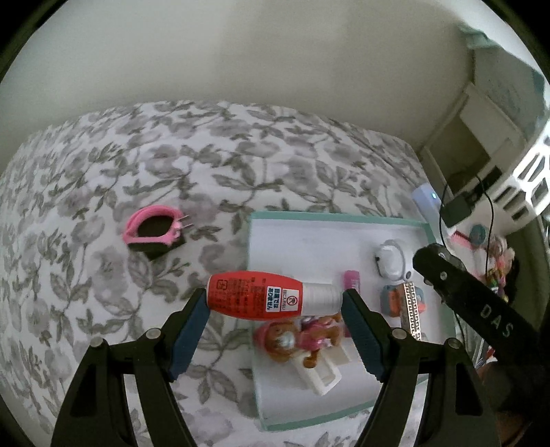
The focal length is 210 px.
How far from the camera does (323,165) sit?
1.078 ft

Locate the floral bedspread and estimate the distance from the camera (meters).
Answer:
(103,172), 0.258 meters

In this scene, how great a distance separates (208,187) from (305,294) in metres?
0.222

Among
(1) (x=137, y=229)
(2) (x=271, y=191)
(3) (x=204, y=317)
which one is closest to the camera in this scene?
(3) (x=204, y=317)

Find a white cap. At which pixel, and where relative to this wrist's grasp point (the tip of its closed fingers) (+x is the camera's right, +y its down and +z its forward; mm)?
(322, 300), offset (26, 0, -21)

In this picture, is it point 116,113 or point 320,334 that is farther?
point 116,113

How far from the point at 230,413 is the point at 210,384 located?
0.130 feet

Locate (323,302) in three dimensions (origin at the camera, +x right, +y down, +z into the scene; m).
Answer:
(0.027, 0.036, 0.109)

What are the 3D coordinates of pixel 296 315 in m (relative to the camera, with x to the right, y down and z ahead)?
(0.012, 0.043, 0.108)

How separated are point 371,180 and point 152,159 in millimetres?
376

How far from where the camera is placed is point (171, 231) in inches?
7.71

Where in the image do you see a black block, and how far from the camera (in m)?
(155, 230), 0.206 m

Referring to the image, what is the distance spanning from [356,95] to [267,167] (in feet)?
1.099

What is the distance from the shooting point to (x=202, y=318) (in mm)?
97

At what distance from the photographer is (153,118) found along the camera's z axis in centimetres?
33.2

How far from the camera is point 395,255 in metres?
0.240

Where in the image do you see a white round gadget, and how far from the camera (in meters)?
[390,258], 0.247 meters

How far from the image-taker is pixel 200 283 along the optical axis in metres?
0.222

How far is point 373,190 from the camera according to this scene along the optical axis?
33.5 centimetres

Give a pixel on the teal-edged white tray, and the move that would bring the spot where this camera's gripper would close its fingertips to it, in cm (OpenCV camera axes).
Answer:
(309,217), offset (4.4, -5.8, 12.5)

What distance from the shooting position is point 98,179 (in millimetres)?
250

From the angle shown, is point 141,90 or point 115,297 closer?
point 115,297
